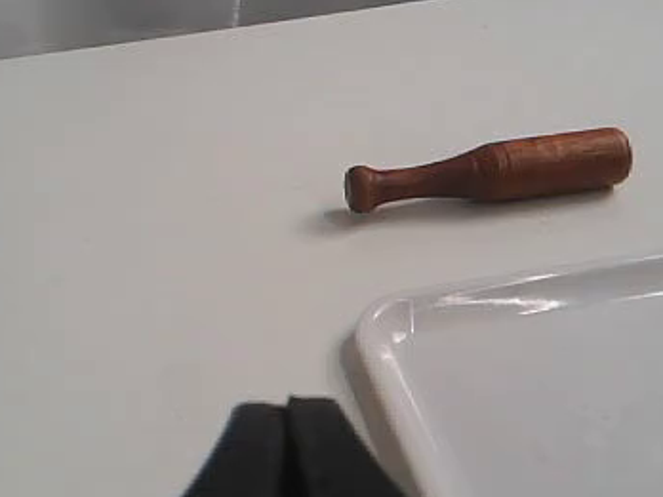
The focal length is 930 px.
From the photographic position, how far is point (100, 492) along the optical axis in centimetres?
35.3

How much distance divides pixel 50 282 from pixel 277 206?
0.387 feet

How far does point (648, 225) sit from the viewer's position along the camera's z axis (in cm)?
43.7

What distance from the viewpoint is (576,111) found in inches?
20.35

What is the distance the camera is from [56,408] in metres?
0.39

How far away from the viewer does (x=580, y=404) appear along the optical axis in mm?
356

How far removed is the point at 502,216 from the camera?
44.4 cm

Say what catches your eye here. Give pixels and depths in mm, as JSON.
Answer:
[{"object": "tray", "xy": [660, 414], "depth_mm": 352}, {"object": "pestle", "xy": [492, 168], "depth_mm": 431}]

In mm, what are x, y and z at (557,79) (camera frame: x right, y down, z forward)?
(128, -96, 546)

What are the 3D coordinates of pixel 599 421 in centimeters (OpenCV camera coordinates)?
(9.7, 6.3, 35.0)

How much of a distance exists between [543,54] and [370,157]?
0.473 ft

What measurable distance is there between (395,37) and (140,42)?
17.8cm

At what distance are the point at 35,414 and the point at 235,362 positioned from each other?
0.09 meters

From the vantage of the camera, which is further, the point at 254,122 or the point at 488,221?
the point at 254,122

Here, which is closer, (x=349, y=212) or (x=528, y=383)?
(x=528, y=383)

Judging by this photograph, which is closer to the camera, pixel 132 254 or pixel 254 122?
pixel 132 254

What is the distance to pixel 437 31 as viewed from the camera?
60.9cm

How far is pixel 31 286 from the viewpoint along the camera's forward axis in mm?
448
